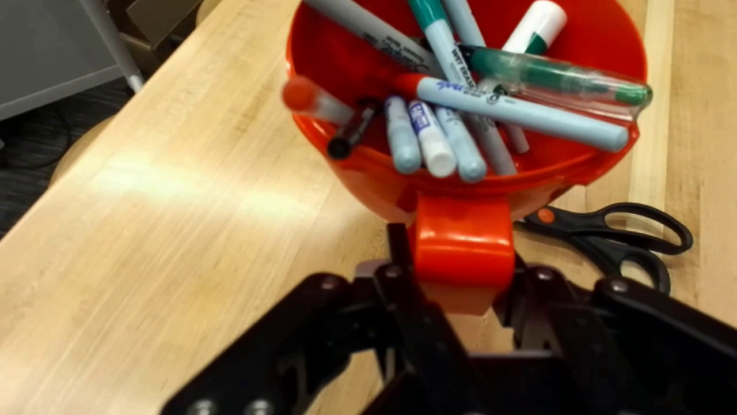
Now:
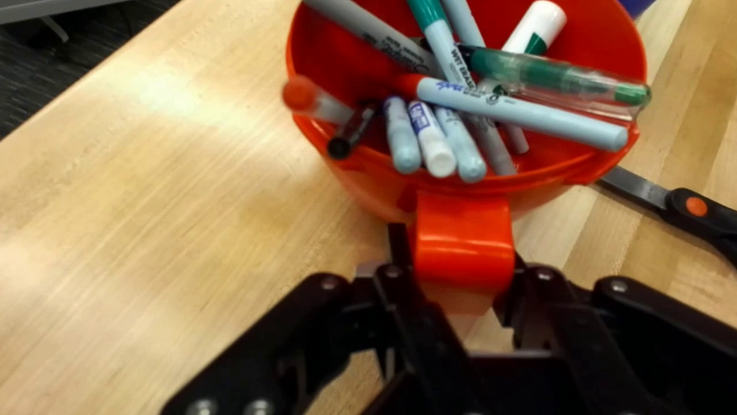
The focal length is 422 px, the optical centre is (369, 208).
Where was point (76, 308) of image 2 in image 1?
[53, 412]
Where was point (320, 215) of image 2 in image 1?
[252, 285]
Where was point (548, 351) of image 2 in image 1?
on the gripper
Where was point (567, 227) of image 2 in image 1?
hidden
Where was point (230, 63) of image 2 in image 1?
[157, 171]
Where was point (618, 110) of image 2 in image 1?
moved
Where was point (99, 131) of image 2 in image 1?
[50, 253]
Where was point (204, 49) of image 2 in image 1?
[133, 164]
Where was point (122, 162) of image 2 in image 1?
[75, 277]
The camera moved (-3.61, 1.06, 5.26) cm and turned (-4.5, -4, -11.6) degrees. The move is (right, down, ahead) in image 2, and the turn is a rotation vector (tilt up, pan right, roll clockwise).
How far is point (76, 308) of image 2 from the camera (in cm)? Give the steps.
In image 1: (53, 412)
Lens distortion: small
Corrected for the turn = (53, 412) rotated by (4.5, 4, 11.6) degrees = (76, 305)
Disparity in y = 305 − 308 = -3 px, too small to triangulate
Depth ≈ 20.0 cm
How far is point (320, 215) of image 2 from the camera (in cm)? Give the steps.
In image 1: (252, 285)
Lens distortion: small
Corrected for the turn = (252, 285) rotated by (4.5, 4, 11.6) degrees = (275, 229)
Disparity in x = 275 − 320 = -45 px
Pixels from centre = 275 − 369 = -94 px
Depth = (focal length × move right − pixels from centre × move ahead) / disparity = (422 × (-3.61) − (-94) × 5.26) / (-45) = (-1523.42 − (-494.44)) / (-45) = -1028.98 / (-45) = 22.9 cm
